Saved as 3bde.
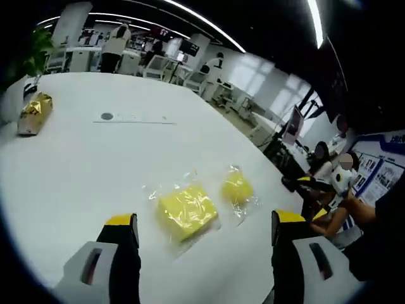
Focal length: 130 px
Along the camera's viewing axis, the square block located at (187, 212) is nineteen centimetres out.
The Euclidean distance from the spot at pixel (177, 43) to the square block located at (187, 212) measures six hundred ninety-six centimetres.
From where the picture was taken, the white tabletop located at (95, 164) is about twenty centimetres away.
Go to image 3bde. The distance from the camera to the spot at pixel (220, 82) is four hundred fifteen centimetres.
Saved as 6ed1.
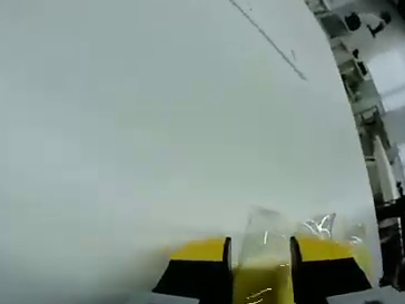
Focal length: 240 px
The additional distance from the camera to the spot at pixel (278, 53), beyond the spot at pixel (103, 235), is twenty-one centimetres.
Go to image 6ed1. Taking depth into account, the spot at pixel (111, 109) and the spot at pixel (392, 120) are four hundred ninety-five centimetres apart.
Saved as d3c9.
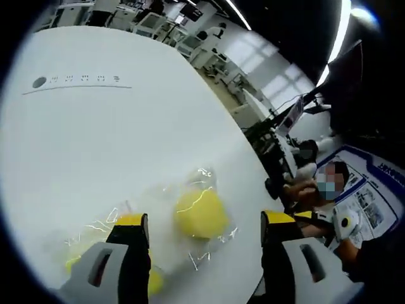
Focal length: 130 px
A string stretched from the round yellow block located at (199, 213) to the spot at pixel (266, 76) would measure four hundred seventy-four centimetres.
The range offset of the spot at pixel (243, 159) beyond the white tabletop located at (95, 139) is twenty-nine centimetres.
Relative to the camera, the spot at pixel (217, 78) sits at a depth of three hundred eighty-five centimetres.
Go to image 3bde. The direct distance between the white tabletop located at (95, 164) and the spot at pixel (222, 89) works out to four hundred seventy-nine centimetres.
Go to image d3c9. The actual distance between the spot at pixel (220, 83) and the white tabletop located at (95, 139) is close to four hundred seventy-four centimetres.
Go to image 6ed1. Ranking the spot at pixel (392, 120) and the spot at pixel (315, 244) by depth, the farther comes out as the spot at pixel (392, 120).
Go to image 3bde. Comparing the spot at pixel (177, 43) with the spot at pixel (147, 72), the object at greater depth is the spot at pixel (177, 43).
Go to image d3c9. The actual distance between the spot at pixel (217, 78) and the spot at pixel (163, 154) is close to four hundred thirty-five centimetres.
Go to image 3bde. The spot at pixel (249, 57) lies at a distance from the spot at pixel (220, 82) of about one hundred eighty-eight centimetres.
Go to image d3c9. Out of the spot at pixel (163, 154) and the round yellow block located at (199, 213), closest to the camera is the round yellow block located at (199, 213).
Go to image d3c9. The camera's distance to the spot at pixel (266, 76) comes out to three hundred fifty-eight centimetres.
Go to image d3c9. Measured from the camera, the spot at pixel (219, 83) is four hundred eight centimetres away.
